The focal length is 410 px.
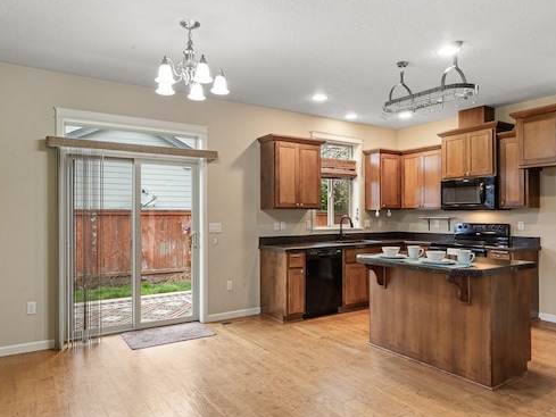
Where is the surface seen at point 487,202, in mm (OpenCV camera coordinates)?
(2684, -72, 5221)

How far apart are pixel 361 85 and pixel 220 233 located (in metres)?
2.46

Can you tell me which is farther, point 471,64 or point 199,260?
point 199,260

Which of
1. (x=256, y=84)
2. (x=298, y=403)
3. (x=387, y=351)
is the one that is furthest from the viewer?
(x=256, y=84)

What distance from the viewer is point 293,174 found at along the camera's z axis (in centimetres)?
542

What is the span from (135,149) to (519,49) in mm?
3888

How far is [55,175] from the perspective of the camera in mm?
4163

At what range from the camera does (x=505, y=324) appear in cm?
314

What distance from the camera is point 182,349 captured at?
4031 millimetres

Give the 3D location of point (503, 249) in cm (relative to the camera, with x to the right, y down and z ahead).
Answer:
(271, 49, 489)

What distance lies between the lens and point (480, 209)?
18.1 ft

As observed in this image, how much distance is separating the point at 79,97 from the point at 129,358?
2716 millimetres

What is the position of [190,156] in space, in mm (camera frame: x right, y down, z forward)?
(-1041, -621, 4884)

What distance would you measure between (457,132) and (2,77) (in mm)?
5352

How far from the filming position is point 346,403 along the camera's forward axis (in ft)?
9.23

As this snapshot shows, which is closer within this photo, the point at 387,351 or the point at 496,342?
the point at 496,342

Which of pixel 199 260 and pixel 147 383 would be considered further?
pixel 199 260

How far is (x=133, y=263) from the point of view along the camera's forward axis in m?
4.65

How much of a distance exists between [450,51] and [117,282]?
4062 millimetres

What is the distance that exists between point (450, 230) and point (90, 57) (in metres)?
5.27

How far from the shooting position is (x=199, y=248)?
5083 mm

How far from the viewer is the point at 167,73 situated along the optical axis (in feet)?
9.37

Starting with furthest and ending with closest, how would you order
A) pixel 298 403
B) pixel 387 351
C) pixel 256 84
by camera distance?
pixel 256 84 → pixel 387 351 → pixel 298 403
